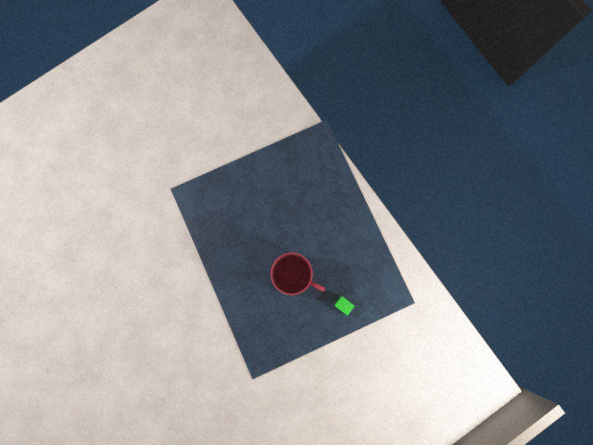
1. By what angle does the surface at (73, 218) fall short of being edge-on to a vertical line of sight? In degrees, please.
approx. 90°
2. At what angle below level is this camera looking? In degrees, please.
approx. 83°
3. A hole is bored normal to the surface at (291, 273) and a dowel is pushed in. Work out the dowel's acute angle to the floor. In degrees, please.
approx. 90°
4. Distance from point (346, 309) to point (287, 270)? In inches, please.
approx. 6 inches
